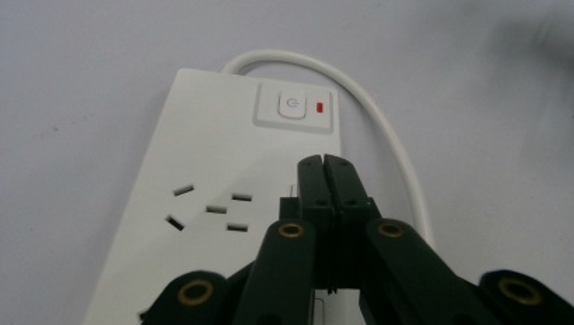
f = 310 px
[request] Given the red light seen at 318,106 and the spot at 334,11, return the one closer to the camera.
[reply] the red light seen at 318,106
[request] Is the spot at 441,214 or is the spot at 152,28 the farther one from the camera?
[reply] the spot at 152,28
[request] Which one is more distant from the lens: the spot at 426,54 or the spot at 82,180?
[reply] the spot at 426,54
